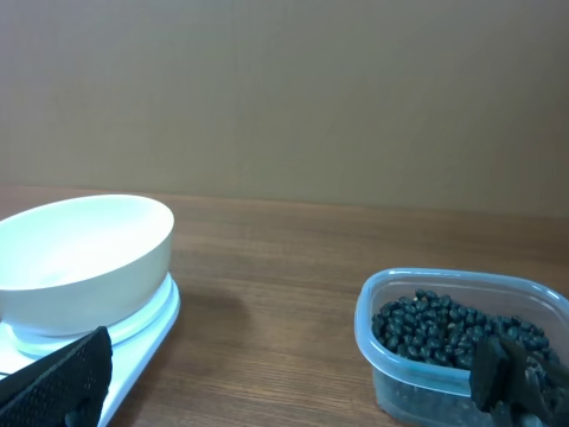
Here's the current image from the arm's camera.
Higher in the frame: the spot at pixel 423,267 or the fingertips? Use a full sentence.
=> The spot at pixel 423,267 is higher in the frame.
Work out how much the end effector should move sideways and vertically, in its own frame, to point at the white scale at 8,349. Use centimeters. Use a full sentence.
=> Move the gripper 24.2 cm to the left and 16.4 cm down.
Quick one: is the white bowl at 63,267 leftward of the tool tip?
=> Yes.
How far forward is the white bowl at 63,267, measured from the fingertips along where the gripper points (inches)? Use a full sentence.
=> Along the tool axis, the white bowl at 63,267 sits beyond the tool tip by 10.0 in.
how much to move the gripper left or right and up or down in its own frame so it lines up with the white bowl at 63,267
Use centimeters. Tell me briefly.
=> Shift 24.0 cm to the left and 14.0 cm down.
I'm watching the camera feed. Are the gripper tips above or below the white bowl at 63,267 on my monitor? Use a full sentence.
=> In the photo, the gripper tips are below the white bowl at 63,267.
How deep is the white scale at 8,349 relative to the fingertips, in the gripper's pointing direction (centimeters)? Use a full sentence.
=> Only counting the approach direction, the white scale at 8,349 is forward of the fingertip plane by 16.7 cm.
